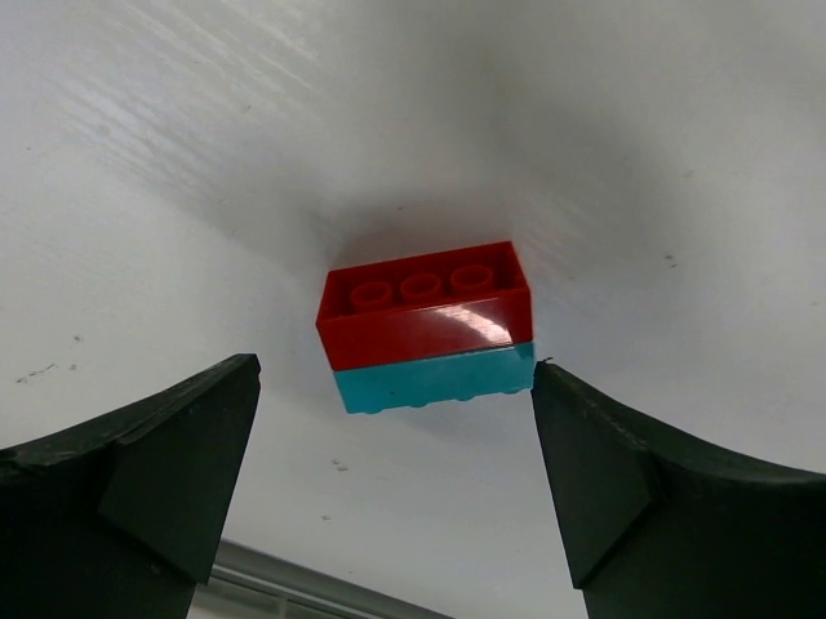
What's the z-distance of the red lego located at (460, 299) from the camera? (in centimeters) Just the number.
14.7
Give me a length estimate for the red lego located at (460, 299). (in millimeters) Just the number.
62
